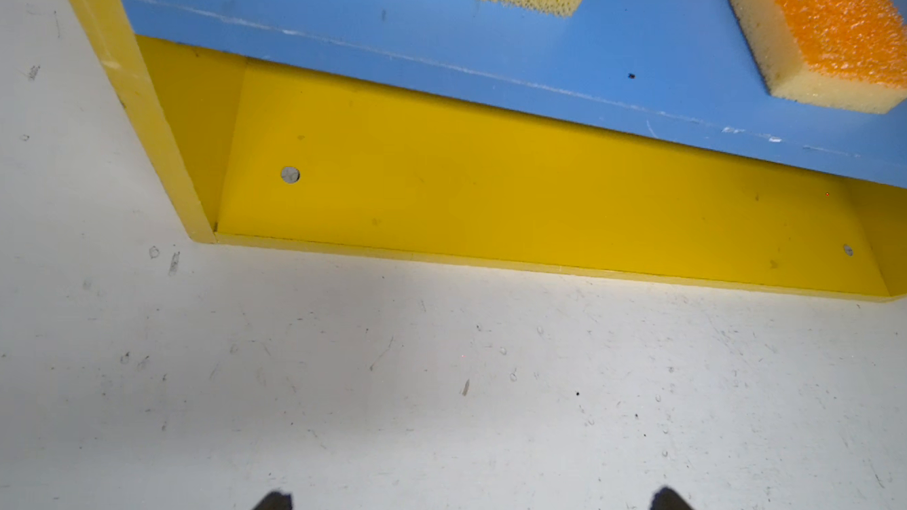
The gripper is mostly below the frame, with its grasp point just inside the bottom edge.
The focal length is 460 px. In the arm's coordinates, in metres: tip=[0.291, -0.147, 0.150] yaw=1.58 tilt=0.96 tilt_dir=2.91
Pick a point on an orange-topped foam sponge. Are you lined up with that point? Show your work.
Orange-topped foam sponge: pixel (834, 47)
Where the gripper would land, going straight down: (372, 494)
Error right in the picture ~ 0.134 m
Error up in the picture ~ 0.140 m
Picture right, in the arm's axes = (cos(yaw), sin(yaw)) = (cos(1.58), sin(1.58)) = (-0.009, 1.000)
Picture up, in the arm's axes = (-sin(yaw), cos(yaw)) = (-1.000, -0.009)
Move = error right * picture right + error up * picture up = 0.134 * (-0.009, 1.000) + 0.140 * (-1.000, -0.009) = (-0.141, 0.133) m
Goal = tip + move = (0.291, -0.147) + (-0.141, 0.133) = (0.150, -0.014) m
Length of the move = sqrt((-0.141)**2 + 0.133**2) = 0.194 m
Lined up (within 0.02 m)? 0.194 >= 0.02, so no
